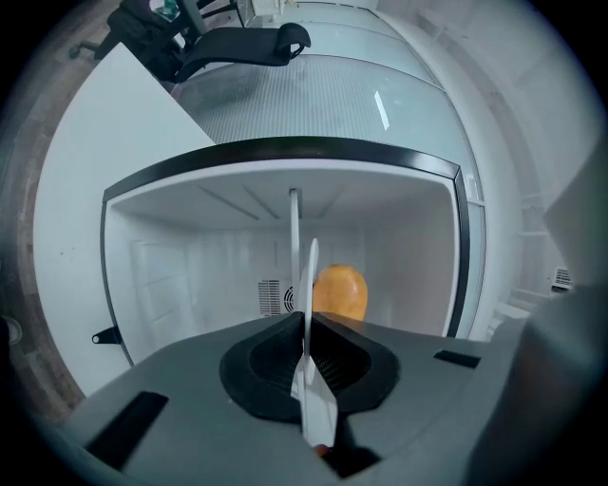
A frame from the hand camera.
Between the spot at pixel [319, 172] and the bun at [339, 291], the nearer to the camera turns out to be the spot at pixel [319, 172].
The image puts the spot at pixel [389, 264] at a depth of 201 millimetres.
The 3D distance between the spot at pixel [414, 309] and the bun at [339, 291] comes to 112 millimetres.
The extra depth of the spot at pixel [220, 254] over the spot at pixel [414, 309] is 139 millimetres.
